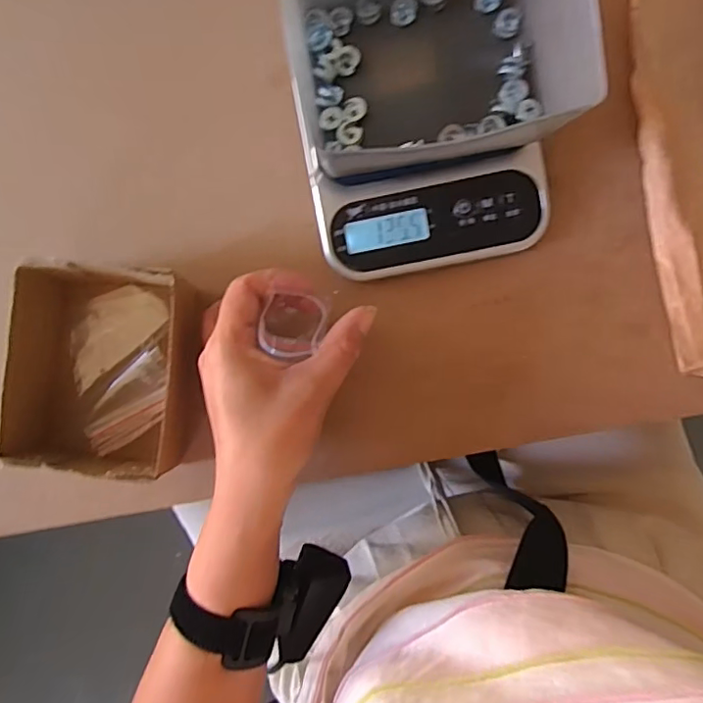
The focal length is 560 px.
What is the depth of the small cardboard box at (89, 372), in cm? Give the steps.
Endpoints: (100, 268), (100, 478)
Actual size ≈ 13.8 cm
Size in the image = 478 - 268 = 210 px
Depth = focal length × actual size / size in the image = 560 × 13.8 / 210 = 36.8 cm
